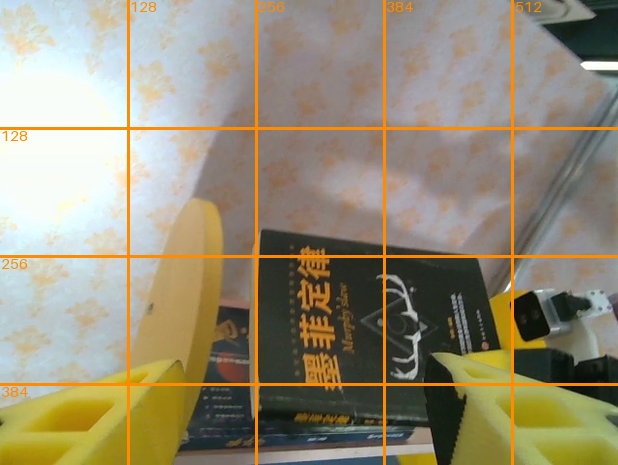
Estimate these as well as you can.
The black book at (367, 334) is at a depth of 11.5 in.
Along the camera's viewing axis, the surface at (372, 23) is 22.0 in out.
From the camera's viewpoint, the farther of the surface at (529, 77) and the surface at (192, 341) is the surface at (529, 77).
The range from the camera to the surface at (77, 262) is 21.9 in.
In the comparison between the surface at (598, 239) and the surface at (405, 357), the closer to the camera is the surface at (405, 357).
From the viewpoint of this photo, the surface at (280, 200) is 24.8 in away.
